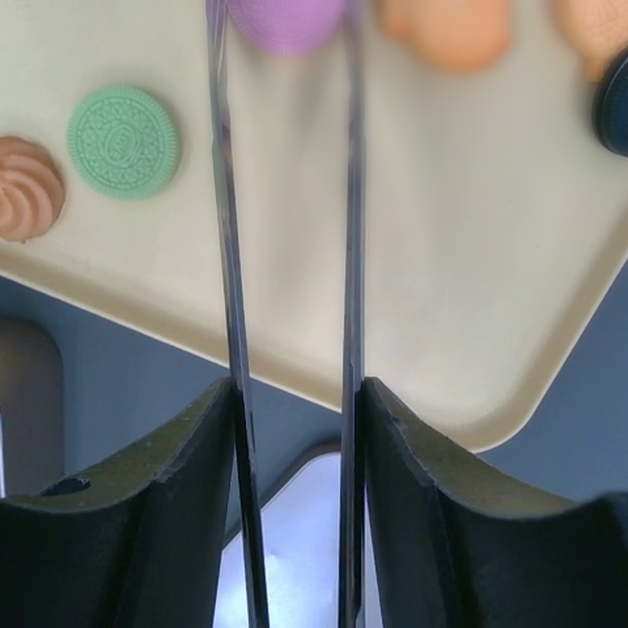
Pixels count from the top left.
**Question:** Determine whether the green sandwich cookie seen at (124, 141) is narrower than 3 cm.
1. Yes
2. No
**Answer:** 2. No

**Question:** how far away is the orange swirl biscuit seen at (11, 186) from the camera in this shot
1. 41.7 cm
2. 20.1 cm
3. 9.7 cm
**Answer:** 2. 20.1 cm

